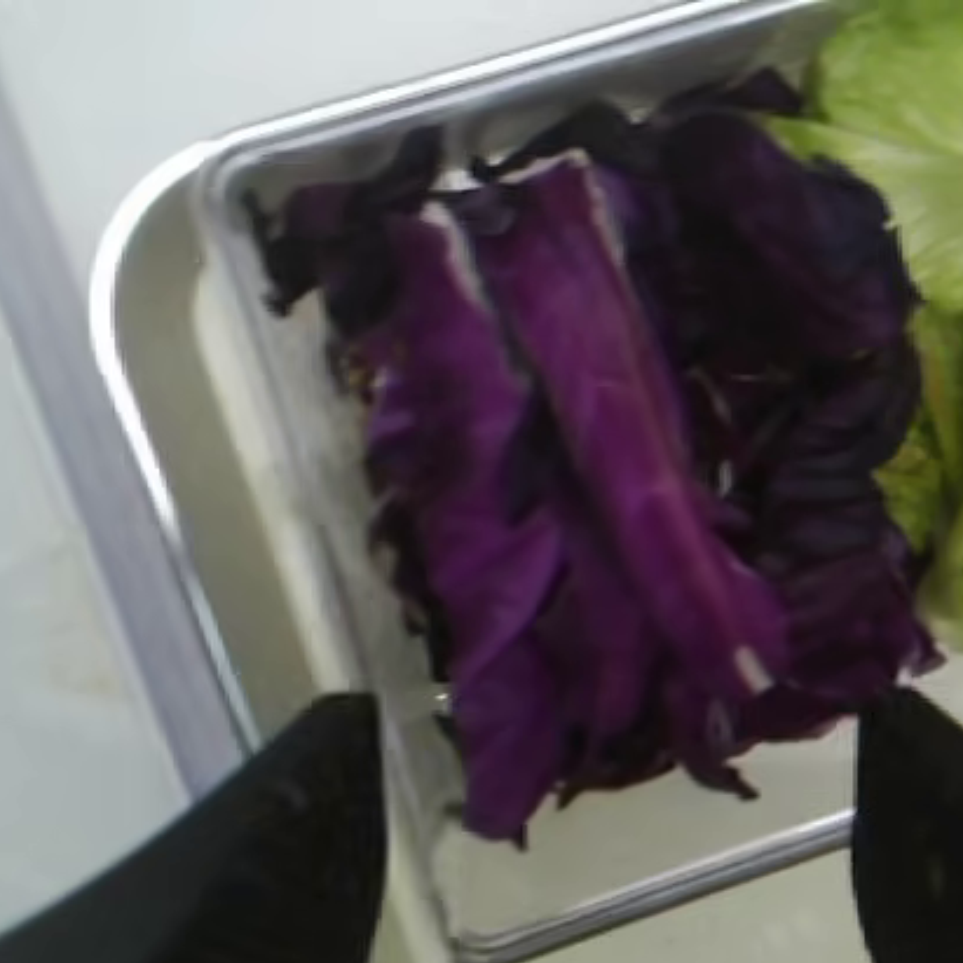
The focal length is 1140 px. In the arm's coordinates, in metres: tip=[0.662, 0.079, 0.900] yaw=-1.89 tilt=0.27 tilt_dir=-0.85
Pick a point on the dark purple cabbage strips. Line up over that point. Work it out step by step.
Dark purple cabbage strips: at (612, 493)
Where the gripper would land: (552, 603)
Offset right in the picture: about 0.009 m
Offset up in the picture: about 0.021 m
Picture right, in the arm's axes = (cos(yaw), sin(yaw)) = (cos(-1.89), sin(-1.89)) = (-0.314, -0.949)
Picture up, in the arm's axes = (-sin(yaw), cos(yaw)) = (0.949, -0.314)
Move = offset right * picture right + offset up * picture up = 0.009 * (-0.314, -0.949) + 0.021 * (0.949, -0.314) = (0.017, -0.015) m
New position = tip + move = (0.662, 0.079) + (0.017, -0.015) = (0.679, 0.064) m
Length of the move = sqrt(0.017^2 + (-0.015)^2) = 0.023 m
Lined up already (within 0.02 m)? 0.023 >= 0.02, so no
